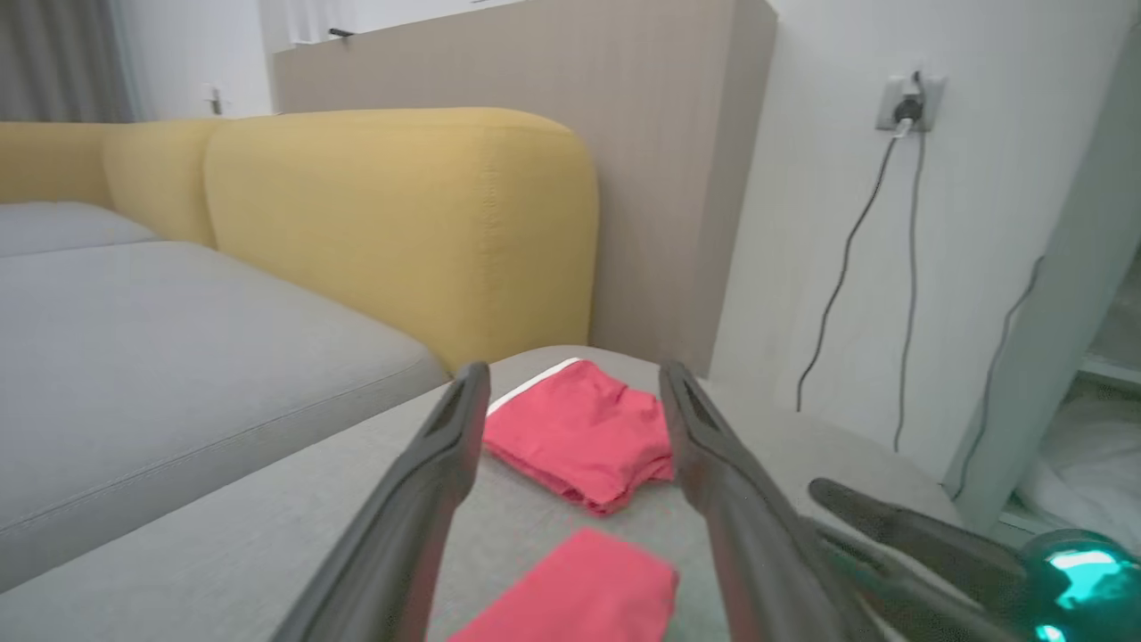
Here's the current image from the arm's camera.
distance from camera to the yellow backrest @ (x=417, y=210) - 66.1 cm
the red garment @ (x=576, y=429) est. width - 15.0 cm
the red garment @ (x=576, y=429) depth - 33.4 cm
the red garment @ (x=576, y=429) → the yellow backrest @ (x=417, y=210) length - 48.4 cm
